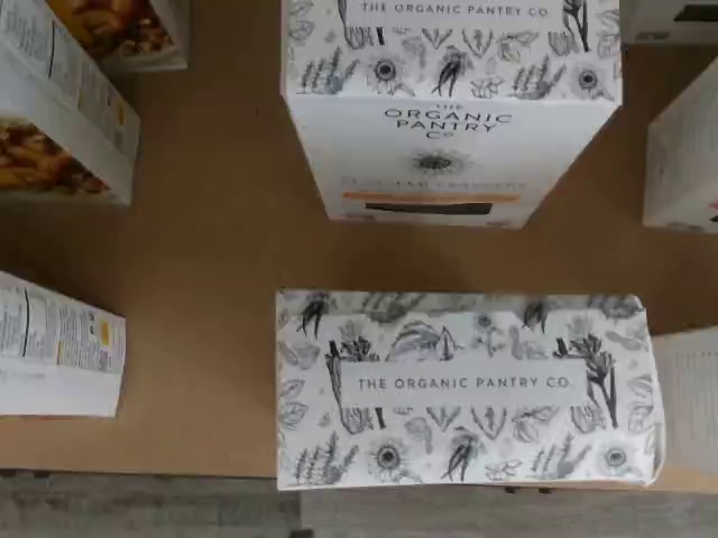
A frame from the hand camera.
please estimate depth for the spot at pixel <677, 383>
Roughly 335 mm.
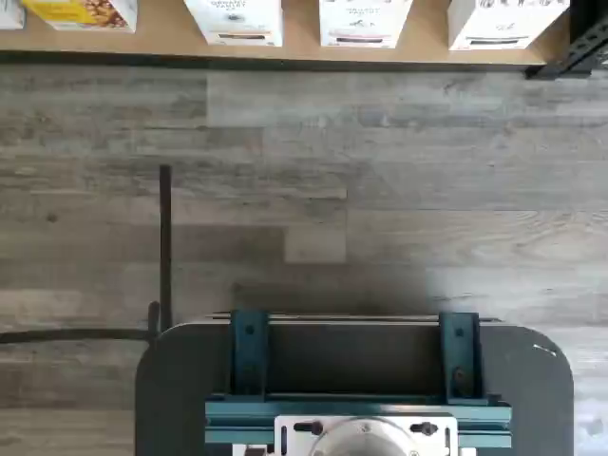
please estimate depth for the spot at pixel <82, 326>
Roughly 1000 mm.
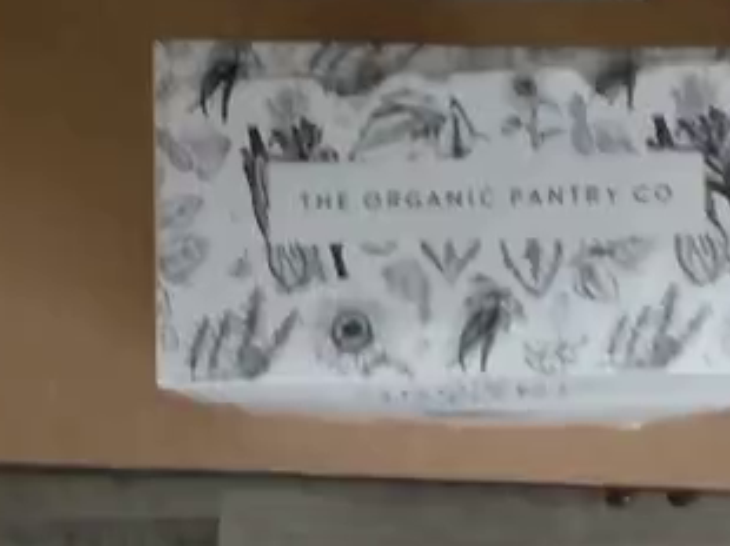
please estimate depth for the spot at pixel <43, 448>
Roughly 435 mm.
